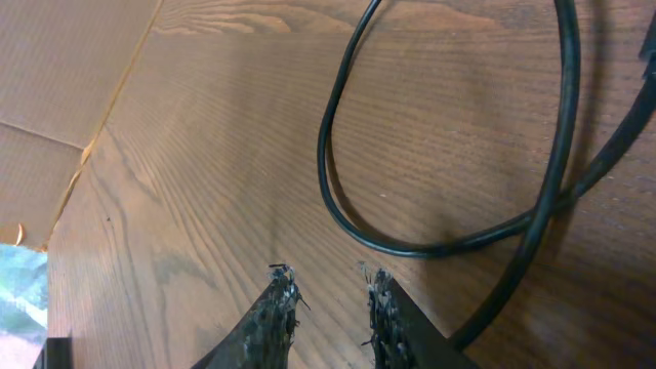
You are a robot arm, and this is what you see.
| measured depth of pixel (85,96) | 23.9in |
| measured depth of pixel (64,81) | 22.9in |
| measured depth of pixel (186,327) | 8.7in |
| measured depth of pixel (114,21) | 23.4in |
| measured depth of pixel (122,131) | 20.2in |
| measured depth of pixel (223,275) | 8.3in |
